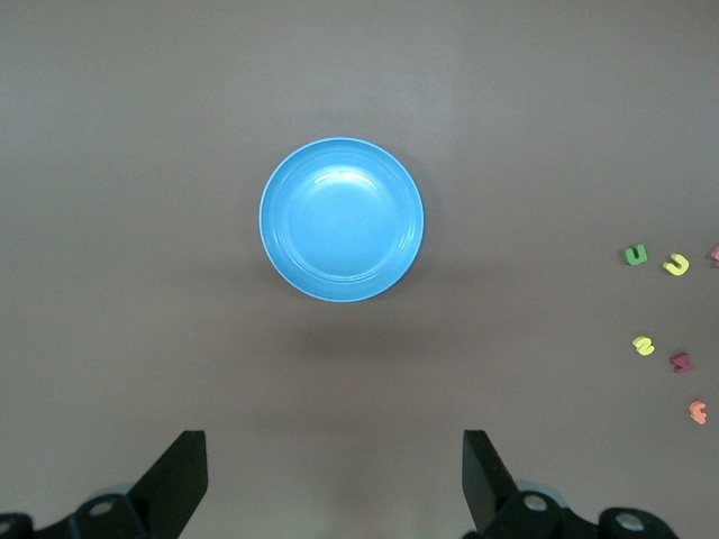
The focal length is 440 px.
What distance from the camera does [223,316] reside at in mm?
577

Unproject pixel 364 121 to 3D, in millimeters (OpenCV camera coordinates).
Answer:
(2, -183, 521)

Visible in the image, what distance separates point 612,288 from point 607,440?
8.71 inches

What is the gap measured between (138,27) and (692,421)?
0.874 m

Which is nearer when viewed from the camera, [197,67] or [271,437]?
[197,67]

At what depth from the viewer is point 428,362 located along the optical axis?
585 mm

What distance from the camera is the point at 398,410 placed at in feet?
1.969

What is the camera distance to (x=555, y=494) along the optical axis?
2.044ft

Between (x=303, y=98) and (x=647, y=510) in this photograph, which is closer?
(x=303, y=98)

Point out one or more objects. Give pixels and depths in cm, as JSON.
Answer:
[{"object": "blue plate", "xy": [343, 219], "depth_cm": 54.2}]

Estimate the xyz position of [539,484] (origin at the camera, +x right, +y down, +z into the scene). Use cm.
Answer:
(25.4, 30.2, 62.1)

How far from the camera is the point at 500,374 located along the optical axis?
0.586m

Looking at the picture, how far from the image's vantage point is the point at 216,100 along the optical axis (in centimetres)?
52.0

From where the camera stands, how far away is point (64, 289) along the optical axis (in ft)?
1.882

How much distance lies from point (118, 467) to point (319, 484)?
11.62 inches

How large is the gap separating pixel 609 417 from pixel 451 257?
0.319 m

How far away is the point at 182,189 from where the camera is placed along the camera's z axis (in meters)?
0.543

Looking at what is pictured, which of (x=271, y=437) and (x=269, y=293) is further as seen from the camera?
(x=271, y=437)
